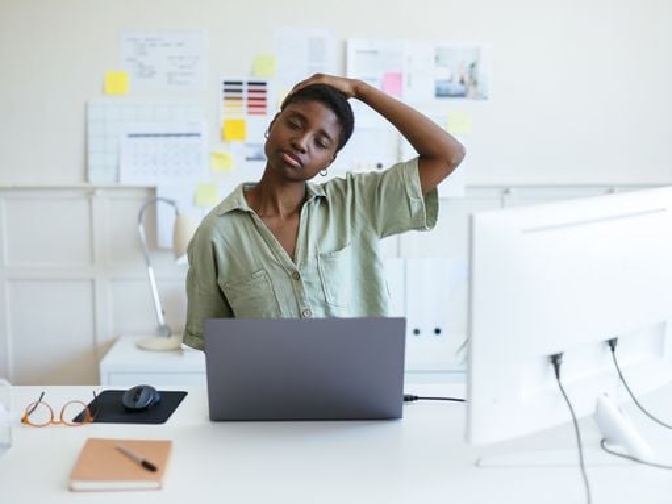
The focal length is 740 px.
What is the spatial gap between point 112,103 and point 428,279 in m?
1.48

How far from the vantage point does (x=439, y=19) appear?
3.03 metres

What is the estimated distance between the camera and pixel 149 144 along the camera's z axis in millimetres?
2997

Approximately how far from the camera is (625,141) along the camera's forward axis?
315cm

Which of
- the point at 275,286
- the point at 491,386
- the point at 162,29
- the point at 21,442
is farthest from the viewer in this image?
the point at 162,29

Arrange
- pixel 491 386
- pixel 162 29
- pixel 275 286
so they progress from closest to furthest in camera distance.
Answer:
1. pixel 491 386
2. pixel 275 286
3. pixel 162 29

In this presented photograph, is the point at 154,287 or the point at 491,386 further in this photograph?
the point at 154,287

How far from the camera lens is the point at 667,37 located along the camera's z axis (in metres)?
3.11

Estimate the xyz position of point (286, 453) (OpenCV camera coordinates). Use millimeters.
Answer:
(-88, 355, 1313)

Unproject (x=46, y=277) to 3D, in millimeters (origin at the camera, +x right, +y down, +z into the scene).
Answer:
(-1189, 103, 3034)

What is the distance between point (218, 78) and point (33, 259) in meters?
1.06

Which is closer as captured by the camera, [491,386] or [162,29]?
[491,386]

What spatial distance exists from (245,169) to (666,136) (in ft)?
5.79

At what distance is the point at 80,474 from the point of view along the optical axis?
3.90 feet

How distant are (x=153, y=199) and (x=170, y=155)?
19 centimetres

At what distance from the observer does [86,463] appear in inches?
48.3

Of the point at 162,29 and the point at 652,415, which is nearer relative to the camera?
the point at 652,415

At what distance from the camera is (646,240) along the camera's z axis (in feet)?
4.12

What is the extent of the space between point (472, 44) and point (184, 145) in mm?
1244

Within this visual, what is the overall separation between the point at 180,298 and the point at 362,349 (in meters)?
1.87

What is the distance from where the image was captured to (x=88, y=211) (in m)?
3.02

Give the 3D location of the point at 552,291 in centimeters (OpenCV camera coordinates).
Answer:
(33, 6, 113)

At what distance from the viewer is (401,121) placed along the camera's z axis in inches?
67.7
